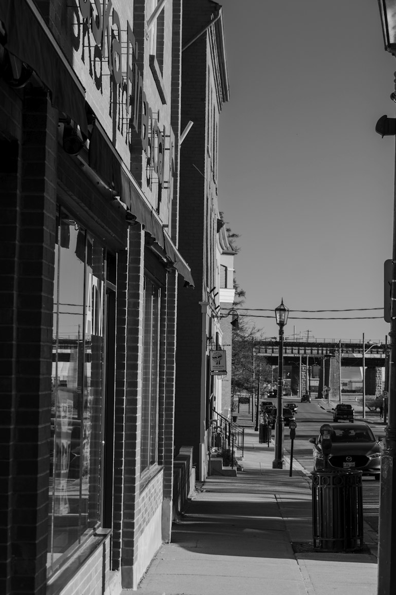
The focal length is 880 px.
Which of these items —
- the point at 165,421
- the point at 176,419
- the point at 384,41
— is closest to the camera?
the point at 384,41

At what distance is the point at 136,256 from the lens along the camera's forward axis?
8389mm

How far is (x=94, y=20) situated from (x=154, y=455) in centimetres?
669

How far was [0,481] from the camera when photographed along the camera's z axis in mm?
4274

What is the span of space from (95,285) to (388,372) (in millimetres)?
2831

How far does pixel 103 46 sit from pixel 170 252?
3.53 meters

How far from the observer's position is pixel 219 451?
1040 inches

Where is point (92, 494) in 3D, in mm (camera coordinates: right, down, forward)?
(-856, 1597, 7194)

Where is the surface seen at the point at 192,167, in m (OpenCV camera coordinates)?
(-0.12, -2.89, 19.67)

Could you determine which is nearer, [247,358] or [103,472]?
[103,472]

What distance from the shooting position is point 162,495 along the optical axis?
1165 cm

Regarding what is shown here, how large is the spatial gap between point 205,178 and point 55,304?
14855mm

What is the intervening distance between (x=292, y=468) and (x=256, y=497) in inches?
322

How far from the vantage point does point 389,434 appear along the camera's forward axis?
284 inches

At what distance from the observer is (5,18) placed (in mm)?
3027

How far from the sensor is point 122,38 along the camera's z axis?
768 centimetres

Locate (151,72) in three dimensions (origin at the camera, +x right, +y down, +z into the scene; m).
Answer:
(-0.52, -2.51, 9.87)

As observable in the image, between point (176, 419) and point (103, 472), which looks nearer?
point (103, 472)

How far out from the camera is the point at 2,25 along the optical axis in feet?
10.9

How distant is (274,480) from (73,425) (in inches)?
677

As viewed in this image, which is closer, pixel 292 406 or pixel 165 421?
pixel 165 421

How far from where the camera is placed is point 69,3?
17.5ft

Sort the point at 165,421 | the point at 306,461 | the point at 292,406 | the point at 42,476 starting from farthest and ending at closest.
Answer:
the point at 292,406, the point at 306,461, the point at 165,421, the point at 42,476
